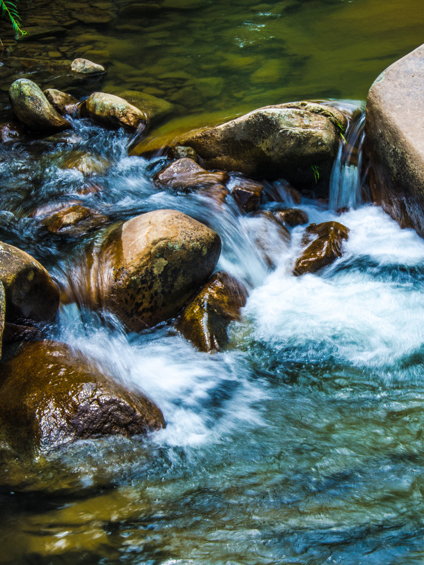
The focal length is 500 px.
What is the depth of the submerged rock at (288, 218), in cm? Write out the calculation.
Endpoints: (276, 218), (307, 215)
Real size ≈ 33.4 cm
Apparent size = sqrt((307 - 276)^2 + (218 - 215)^2) = 31 px
Distance from the camera = focal length * real size / apparent size = 500 * 33.4 / 31 = 538.7 cm
